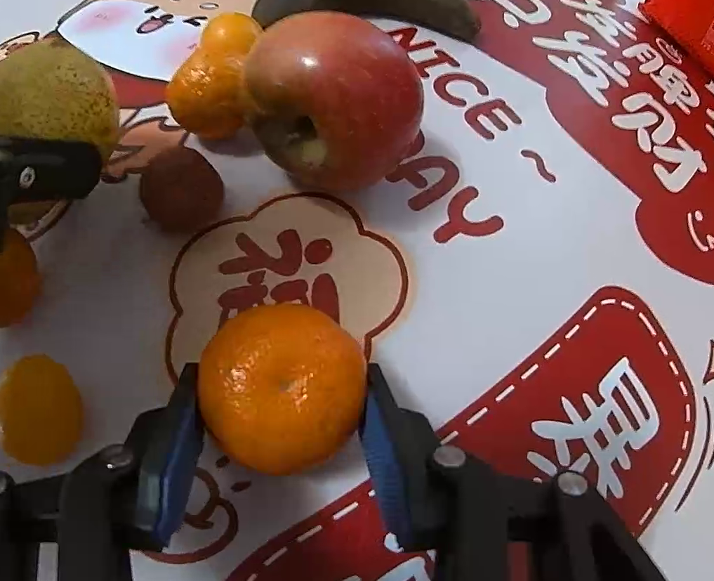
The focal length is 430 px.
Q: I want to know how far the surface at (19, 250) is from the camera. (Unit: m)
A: 0.114 m from the camera.
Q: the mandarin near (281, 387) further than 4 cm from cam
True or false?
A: True.
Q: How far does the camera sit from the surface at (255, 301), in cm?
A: Depth: 14.5 cm.
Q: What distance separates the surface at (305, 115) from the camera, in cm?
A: I'd estimate 12.5 cm.
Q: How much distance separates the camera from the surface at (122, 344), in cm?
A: 13.3 cm from the camera.
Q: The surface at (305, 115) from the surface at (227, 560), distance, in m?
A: It's about 0.142 m.
